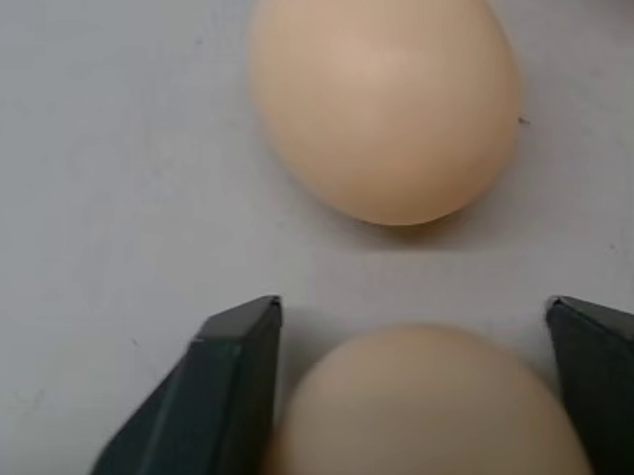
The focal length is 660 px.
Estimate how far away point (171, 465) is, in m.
0.062
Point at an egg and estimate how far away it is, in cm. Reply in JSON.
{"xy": [388, 83], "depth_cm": 8.2}
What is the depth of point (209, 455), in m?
0.063
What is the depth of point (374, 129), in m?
0.084
